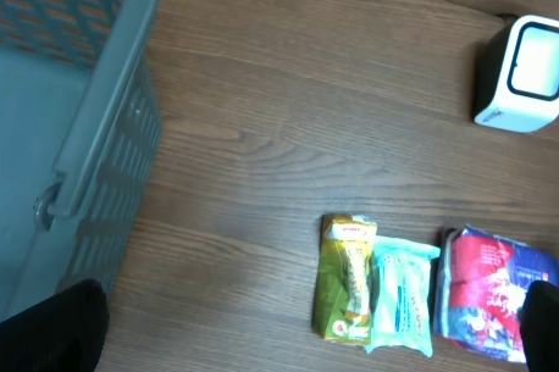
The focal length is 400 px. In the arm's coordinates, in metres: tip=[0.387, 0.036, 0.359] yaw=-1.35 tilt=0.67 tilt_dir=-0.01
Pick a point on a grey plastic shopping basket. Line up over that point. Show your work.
Grey plastic shopping basket: pixel (39, 112)
Where the gripper would land: (248, 252)
Gap right in the picture ≈ -0.231 m
Gap up in the picture ≈ 0.145 m
Picture right, in the arm's axes = (cos(yaw), sin(yaw)) = (cos(-1.35), sin(-1.35)) = (0.219, -0.976)
Picture up, in the arm's axes = (-sin(yaw), cos(yaw)) = (0.976, 0.219)
Move = gap right · picture right + gap up · picture up = -0.231 · (0.219, -0.976) + 0.145 · (0.976, 0.219) = (0.091, 0.257) m
Target = tip + move = (0.387, 0.036) + (0.091, 0.257) = (0.478, 0.293) m
Length of the move = √(0.091² + 0.257²) = 0.273 m
Lined up to begin with (within 0.02 m)? 0.273 ≥ 0.02, so no
